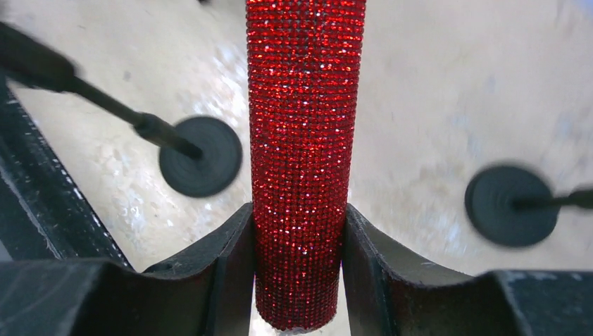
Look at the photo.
In this photo, of the red barrel @ (304, 140) and the surface at (31, 251), the one closer to the camera is the red barrel @ (304, 140).
The estimated distance from the red barrel @ (304, 140) to the surface at (137, 79) is 0.42 m.
The surface at (31, 251) lies at a distance from the surface at (307, 205) of about 0.46 m.
The surface at (296, 64) and the surface at (160, 244) sit about 0.38 m from each other.
